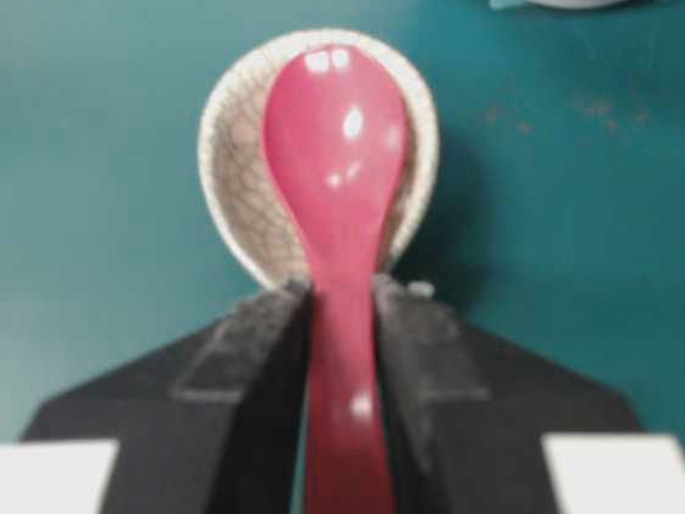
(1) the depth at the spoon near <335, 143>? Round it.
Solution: Approx. 0.19m
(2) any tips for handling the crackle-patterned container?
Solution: Treat it as breakable and avoid knocking it or squeezing it hard.
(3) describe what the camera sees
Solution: A gripper's dark fingers are around the handle of a pinkish-red spoon, with its head over a small cream bowl or cup with a crackle pattern on a teal surface.
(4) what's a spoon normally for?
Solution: It's for scooping, stirring or eating food.
